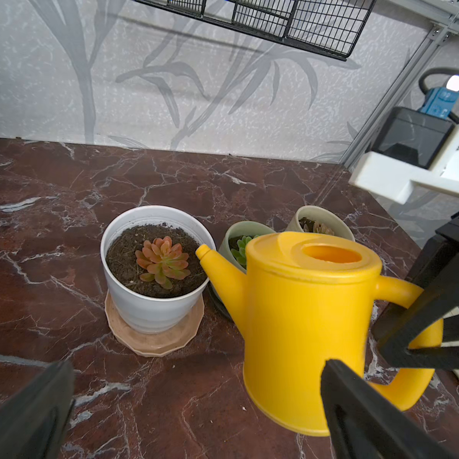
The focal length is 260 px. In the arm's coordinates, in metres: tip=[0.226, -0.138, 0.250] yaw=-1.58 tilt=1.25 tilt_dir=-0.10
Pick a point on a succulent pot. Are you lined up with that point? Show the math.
Succulent pot: pixel (314, 212)
Going straight down, the gripper lands at: (135, 451)
Error right in the picture ~ 0.265 m
Error up in the picture ~ 0.311 m
Picture right, in the arm's axes = (cos(yaw), sin(yaw)) = (cos(-1.58), sin(-1.58)) = (-0.009, -1.000)
Picture up, in the arm's axes = (-sin(yaw), cos(yaw)) = (1.000, -0.009)
Move = error right * picture right + error up * picture up = 0.265 * (-0.009, -1.000) + 0.311 * (1.000, -0.009) = (0.309, -0.268) m
New position = tip + move = (0.226, -0.138) + (0.309, -0.268) = (0.535, -0.406) m
Distance to move = sqrt(0.309**2 + (-0.268)**2) = 0.409 m
Lined up (within 0.02 m)? 0.409 >= 0.02, so no
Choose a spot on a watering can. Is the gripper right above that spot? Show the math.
Watering can: pixel (304, 295)
Going straight down, the gripper lands at: (135, 451)
Error right in the picture ~ 0.079 m
Error up in the picture ~ 0.057 m
Picture right, in the arm's axes = (cos(yaw), sin(yaw)) = (cos(-1.58), sin(-1.58)) = (-0.009, -1.000)
Picture up, in the arm's axes = (-sin(yaw), cos(yaw)) = (1.000, -0.009)
Move = error right * picture right + error up * picture up = 0.079 * (-0.009, -1.000) + 0.057 * (1.000, -0.009) = (0.056, -0.080) m
New position = tip + move = (0.226, -0.138) + (0.056, -0.080) = (0.282, -0.218) m
Distance to move = sqrt(0.056**2 + (-0.080)**2) = 0.098 m
Lined up (within 0.02 m)? 0.098 >= 0.02, so no
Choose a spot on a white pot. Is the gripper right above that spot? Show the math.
White pot: pixel (148, 314)
Going straight down, the gripper lands at: (135, 451)
Error right in the picture ~ -0.009 m (measured parallel to the ground, though from here the point appears right of the landing spot)
Error up in the picture ~ 0.097 m
Picture right, in the arm's axes = (cos(yaw), sin(yaw)) = (cos(-1.58), sin(-1.58)) = (-0.009, -1.000)
Picture up, in the arm's axes = (-sin(yaw), cos(yaw)) = (1.000, -0.009)
Move = error right * picture right + error up * picture up = -0.009 * (-0.009, -1.000) + 0.097 * (1.000, -0.009) = (0.097, 0.008) m
New position = tip + move = (0.226, -0.138) + (0.097, 0.008) = (0.323, -0.130) m
Distance to move = sqrt(0.097**2 + 0.008**2) = 0.097 m
Lined up (within 0.02 m)? 0.097 >= 0.02, so no
